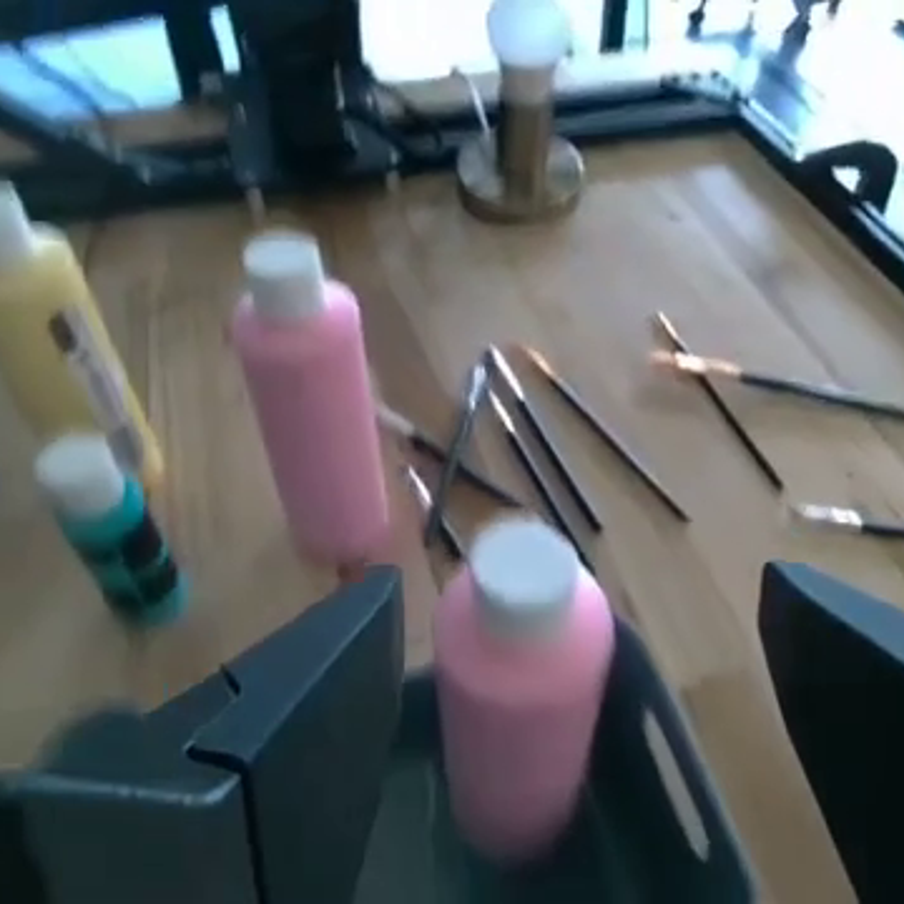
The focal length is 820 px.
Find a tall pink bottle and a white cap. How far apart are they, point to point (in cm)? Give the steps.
Tall pink bottle: at (523, 629), depth: about 19.9 cm
White cap: at (79, 468), depth: about 30.8 cm
Gap across the image: about 17.3 cm
Depth gap = 30.8 - 19.9 = 10.9 cm
Distance = sqrt(gap across the image^2 + depth gap^2) = sqrt(17.3^2 + 10.9^2) = 20.4 cm
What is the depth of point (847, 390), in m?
0.492
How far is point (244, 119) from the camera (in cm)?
65.9
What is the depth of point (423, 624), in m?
0.377
